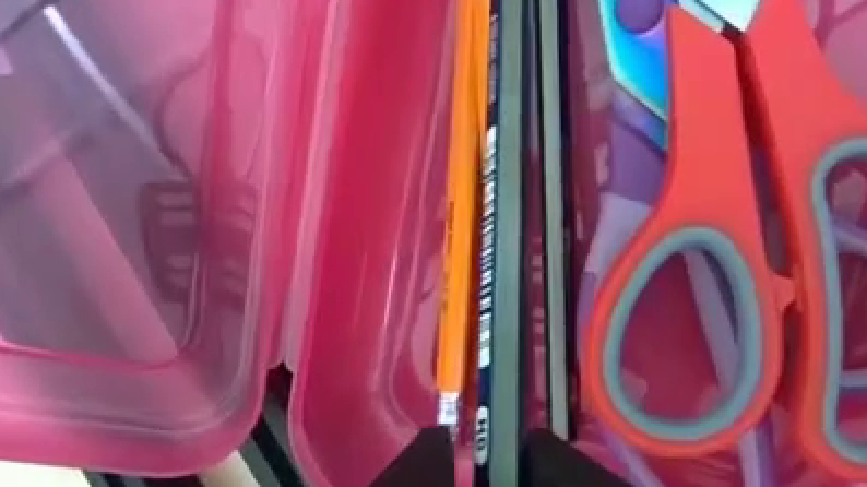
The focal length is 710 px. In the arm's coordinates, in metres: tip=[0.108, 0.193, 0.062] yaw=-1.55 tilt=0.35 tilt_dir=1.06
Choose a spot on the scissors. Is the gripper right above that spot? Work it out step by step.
Scissors: pixel (769, 267)
Where the gripper would land: (489, 461)
Offset right in the image ≈ 0.045 m
Offset up in the image ≈ 0.027 m
Image right, in the arm's axes = (cos(yaw), sin(yaw)) = (cos(-1.55), sin(-1.55)) = (0.021, -1.000)
Image up, in the arm's axes = (-sin(yaw), cos(yaw)) = (1.000, 0.021)
Move = offset right · image right + offset up · image up = 0.045 · (0.021, -1.000) + 0.027 · (1.000, 0.021) = (0.028, -0.044) m
New position = tip + move = (0.108, 0.193) + (0.028, -0.044) = (0.136, 0.149) m
Length of the move = √(0.028² + (-0.044)²) = 0.052 m
Lined up (within 0.02 m)? 0.052 ≥ 0.02, so no
